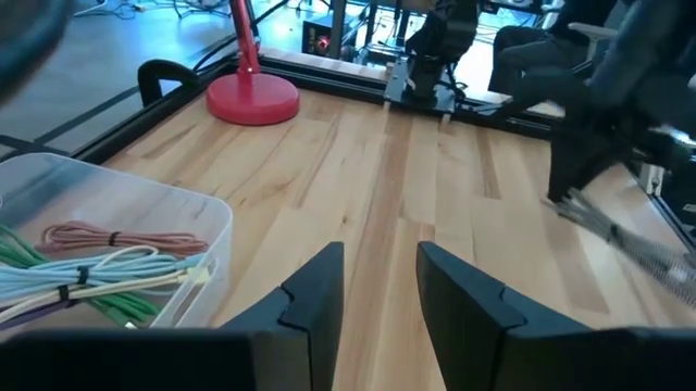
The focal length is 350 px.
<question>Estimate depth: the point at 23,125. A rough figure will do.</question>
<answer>Approximately 188 cm.</answer>
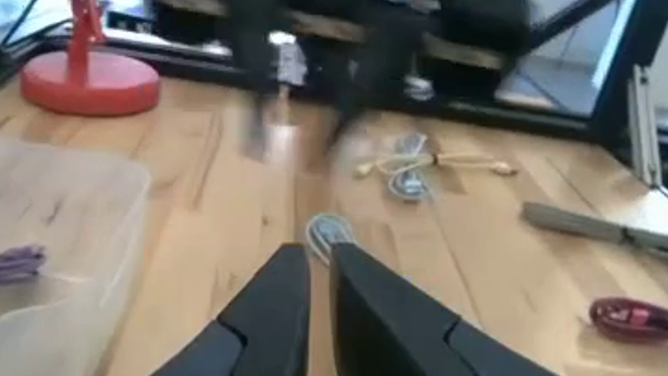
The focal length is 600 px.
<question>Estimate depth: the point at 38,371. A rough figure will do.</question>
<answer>Approximately 24 cm.</answer>
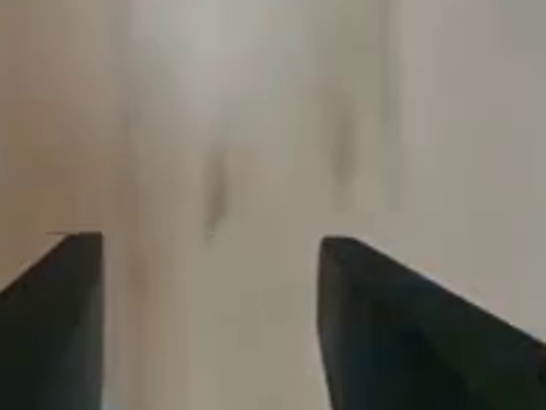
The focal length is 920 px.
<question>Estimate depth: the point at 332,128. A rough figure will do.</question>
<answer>Approximately 18 cm.</answer>
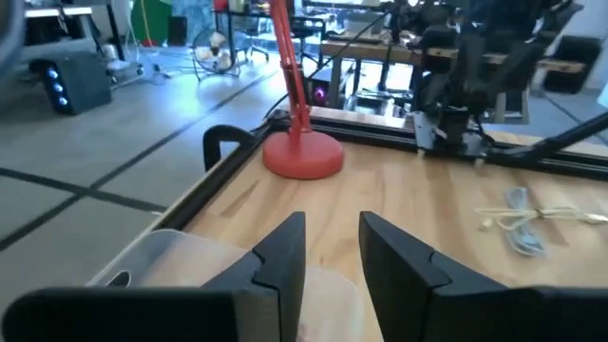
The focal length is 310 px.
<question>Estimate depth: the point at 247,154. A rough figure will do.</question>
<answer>Approximately 56 cm.</answer>
